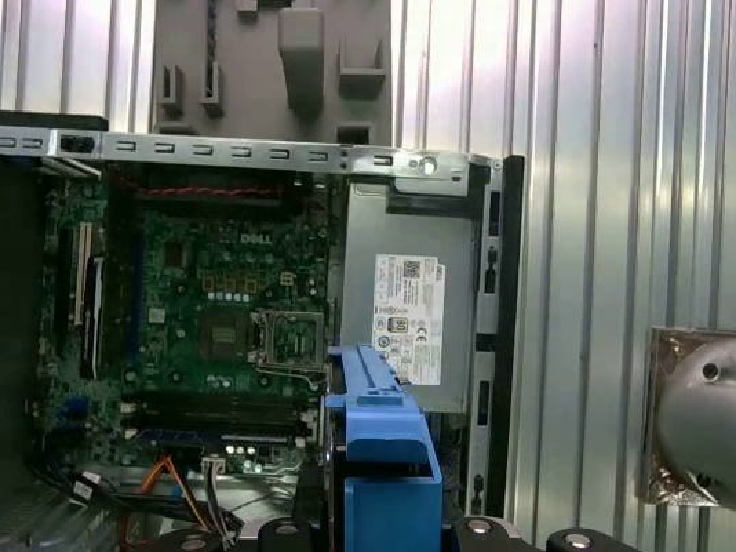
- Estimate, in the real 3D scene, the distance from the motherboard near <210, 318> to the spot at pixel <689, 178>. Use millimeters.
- It's about 454 mm.
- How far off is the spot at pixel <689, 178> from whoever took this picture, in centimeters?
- About 52.0 cm from the camera.
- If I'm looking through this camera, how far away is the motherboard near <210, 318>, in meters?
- 0.460 m, roughly.
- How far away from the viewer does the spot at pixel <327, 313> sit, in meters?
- About 0.466 m from the camera.
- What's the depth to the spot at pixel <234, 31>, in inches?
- 18.8 in.
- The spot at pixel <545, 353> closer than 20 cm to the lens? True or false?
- false
